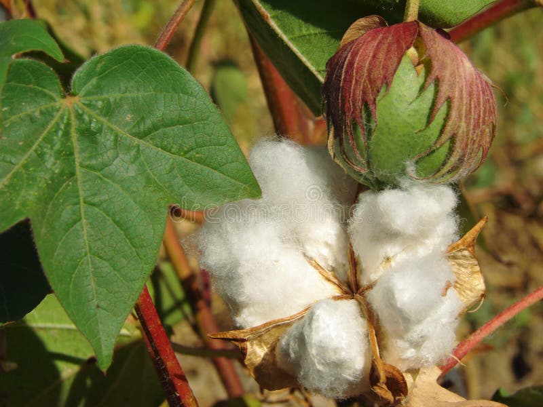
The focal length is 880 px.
How much distance separates the camera from the white cotton fiber at <278, 235>? I need it in millimeters. Use a full sentence. -> The camera is separated from the white cotton fiber at <278, 235> by 236 millimeters.
How wide must the gripper open to fit around the white cotton fiber at <278, 235>? I need it in millimeters. Use a full sentence. -> The true width of the white cotton fiber at <278, 235> is 39 millimeters.
If I'm looking through this camera, how far away is the dried husk at <264, 351>? I need it in millimeters. Use a full sentence. -> The dried husk at <264, 351> sits 225 millimeters from the camera.
I need the width of the dried husk at <264, 351>. I need it in millimeters. Use a full sentence. -> To grasp the dried husk at <264, 351>, the gripper must open about 21 millimeters.
Let me know whether the red-tinged bract at <374, 83> exceeds 90 millimeters in width. (yes/no) -> No.
